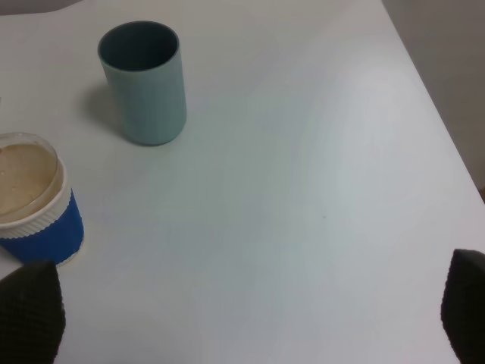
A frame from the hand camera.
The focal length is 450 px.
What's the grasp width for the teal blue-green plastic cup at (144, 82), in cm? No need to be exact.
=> ~6 cm
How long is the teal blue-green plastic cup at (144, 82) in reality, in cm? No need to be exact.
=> ~11 cm
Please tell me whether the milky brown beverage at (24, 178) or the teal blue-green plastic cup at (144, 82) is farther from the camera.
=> The teal blue-green plastic cup
